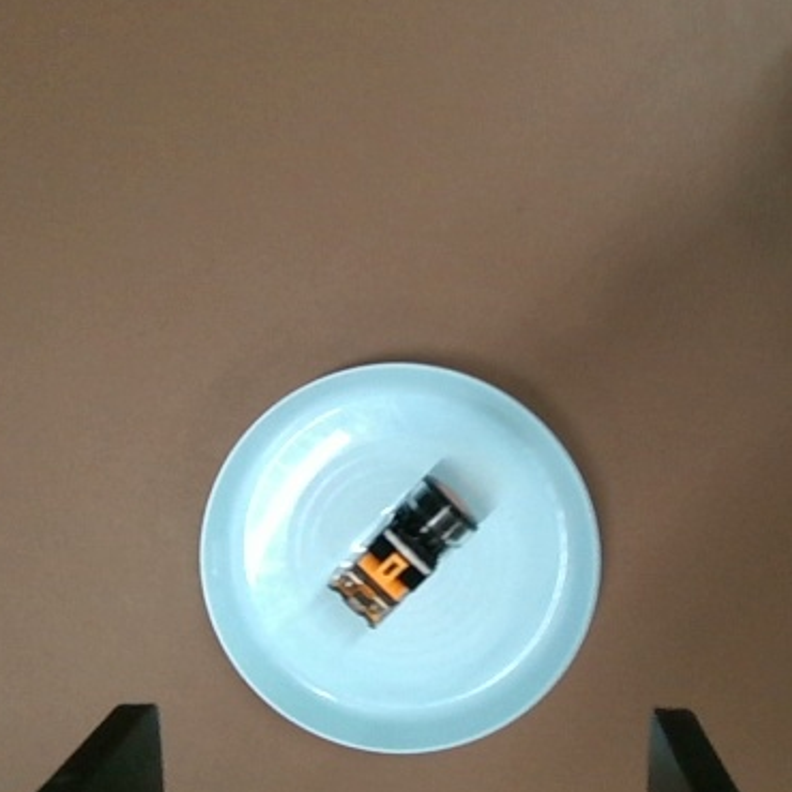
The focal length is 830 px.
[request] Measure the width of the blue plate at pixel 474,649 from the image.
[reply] 188 millimetres
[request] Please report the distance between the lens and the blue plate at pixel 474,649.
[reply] 402 millimetres
